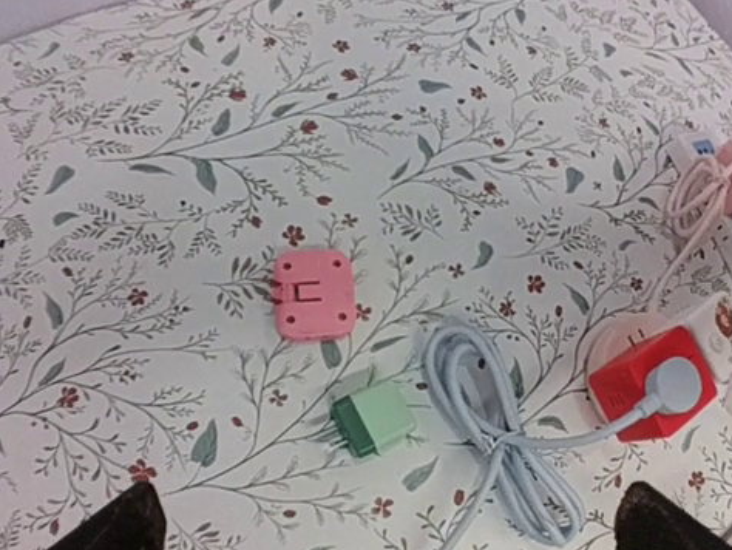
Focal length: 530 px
Suppose the red cube socket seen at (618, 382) stays put and the green plug is blown away from it. Would the green plug drift to the right in the photo?
(a) yes (b) no
-> (b)
Trimming the image from the top edge downward, which of the pink adapter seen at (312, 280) or the red cube socket stays visible longer?
(a) the red cube socket (b) the pink adapter
-> (a)
To bring the red cube socket within the gripper's grasp, should the gripper travel toward the camera image's right side?
(a) no (b) yes
-> (b)
Trimming the picture strip by strip from its bottom, does the pink adapter survive longer than the green plug?
(a) yes (b) no
-> (a)
